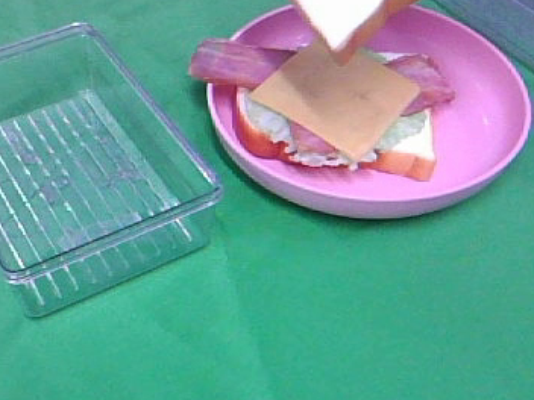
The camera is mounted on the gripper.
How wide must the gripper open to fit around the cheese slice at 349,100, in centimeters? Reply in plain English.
Side to side, the width of the cheese slice at 349,100 is about 8.3 cm.
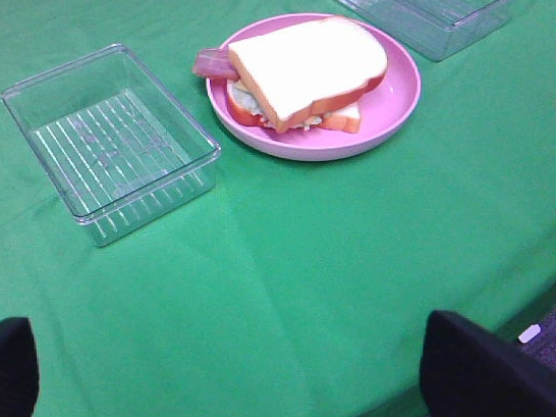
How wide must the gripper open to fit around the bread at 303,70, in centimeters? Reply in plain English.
Side to side, the width of the bread at 303,70 is about 13.8 cm.
